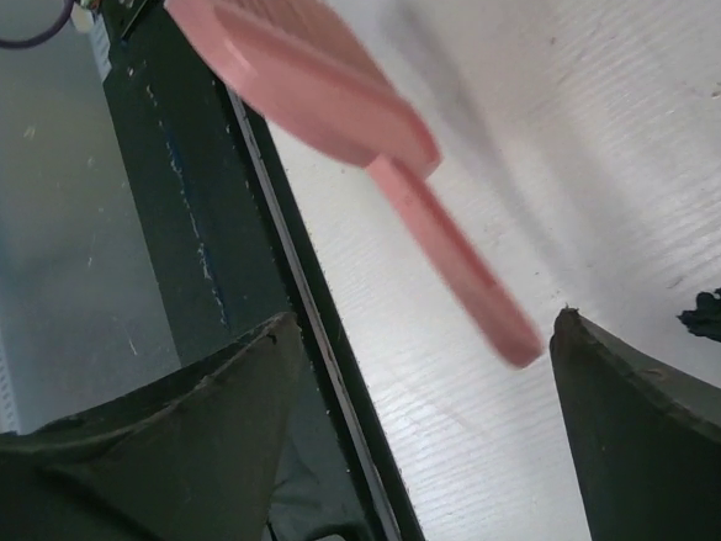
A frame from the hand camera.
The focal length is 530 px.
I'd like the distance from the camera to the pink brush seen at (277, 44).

Roughly 0.156 meters

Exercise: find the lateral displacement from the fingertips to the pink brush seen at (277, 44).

Left 0.043 meters

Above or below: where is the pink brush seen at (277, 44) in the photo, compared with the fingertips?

Above

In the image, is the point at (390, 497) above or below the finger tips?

Below

